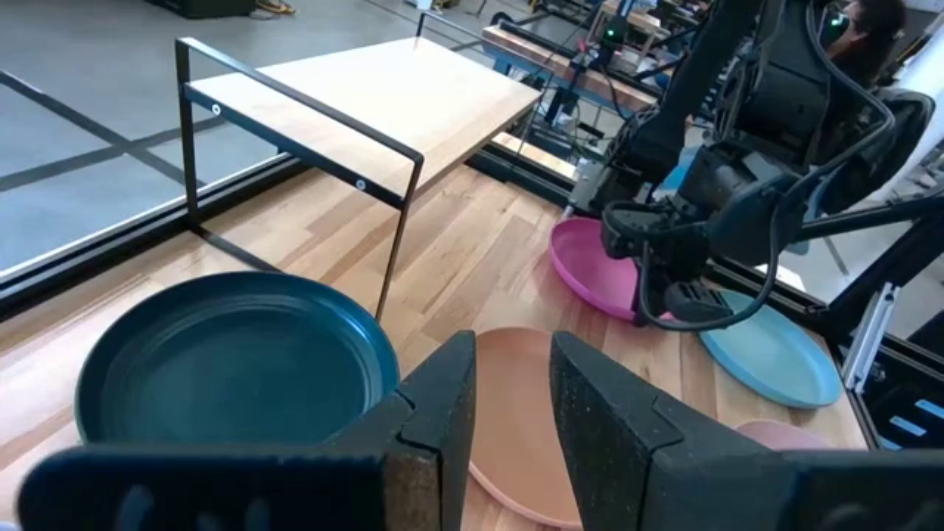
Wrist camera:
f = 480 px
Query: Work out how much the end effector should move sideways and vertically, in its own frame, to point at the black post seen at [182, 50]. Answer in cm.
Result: 22.2 to the left, 8.7 up
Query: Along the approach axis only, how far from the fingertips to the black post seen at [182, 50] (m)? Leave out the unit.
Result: 0.276
